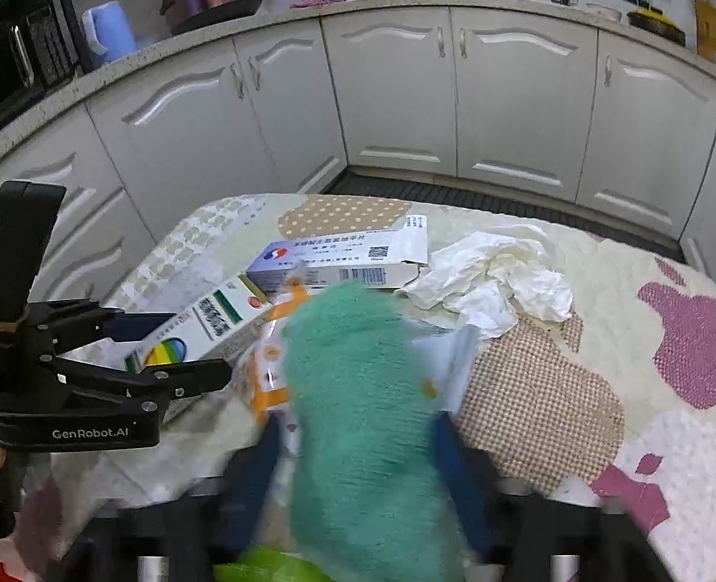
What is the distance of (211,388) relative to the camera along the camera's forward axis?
6.96 inches

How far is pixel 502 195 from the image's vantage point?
120.6 cm

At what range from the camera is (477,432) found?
0.157 m

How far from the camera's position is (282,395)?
0.160 m

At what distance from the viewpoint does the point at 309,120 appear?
3.645ft

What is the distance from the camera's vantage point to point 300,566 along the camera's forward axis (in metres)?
0.102

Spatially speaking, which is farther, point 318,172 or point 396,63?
point 318,172

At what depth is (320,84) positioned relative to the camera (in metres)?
1.101

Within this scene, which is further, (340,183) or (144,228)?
(340,183)

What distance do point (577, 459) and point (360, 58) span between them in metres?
1.300

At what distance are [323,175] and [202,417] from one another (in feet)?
3.985

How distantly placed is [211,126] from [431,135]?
0.774 m

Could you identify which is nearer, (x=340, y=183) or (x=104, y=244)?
(x=104, y=244)

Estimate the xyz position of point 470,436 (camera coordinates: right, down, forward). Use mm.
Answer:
(57, 71, 156)

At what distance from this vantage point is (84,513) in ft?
0.450

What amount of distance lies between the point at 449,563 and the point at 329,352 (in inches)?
3.31

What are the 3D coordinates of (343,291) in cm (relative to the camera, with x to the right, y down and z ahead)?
(-0.5, 0.0, 13.2)
